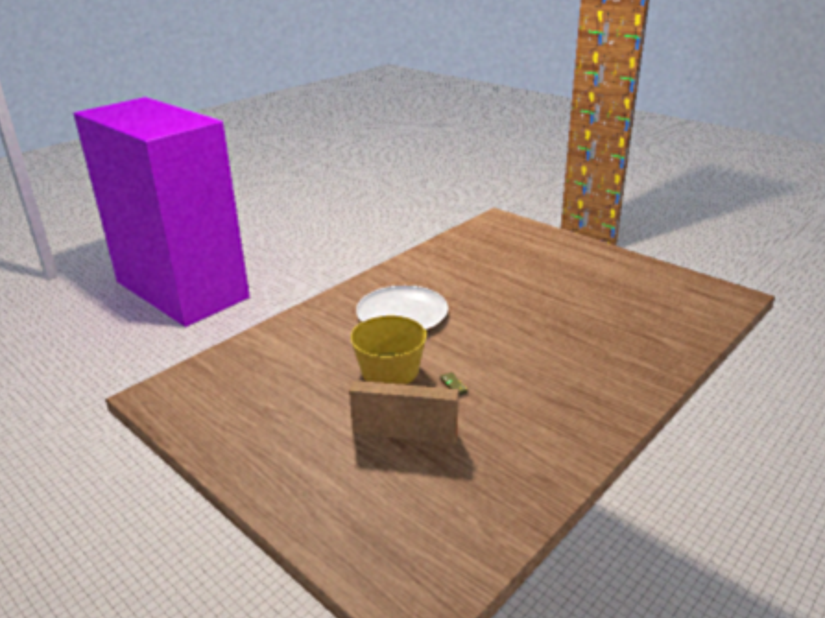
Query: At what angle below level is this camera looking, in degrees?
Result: 31
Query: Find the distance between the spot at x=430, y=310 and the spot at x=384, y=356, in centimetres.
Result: 28
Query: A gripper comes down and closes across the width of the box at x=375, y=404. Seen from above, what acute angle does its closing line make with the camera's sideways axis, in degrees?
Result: 80
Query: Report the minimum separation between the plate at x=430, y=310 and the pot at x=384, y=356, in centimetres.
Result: 4
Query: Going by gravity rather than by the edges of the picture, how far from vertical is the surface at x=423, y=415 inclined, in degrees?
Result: 0
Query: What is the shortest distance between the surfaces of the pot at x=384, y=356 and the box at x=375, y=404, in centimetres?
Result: 8
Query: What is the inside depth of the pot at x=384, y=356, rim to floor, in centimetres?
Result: 7
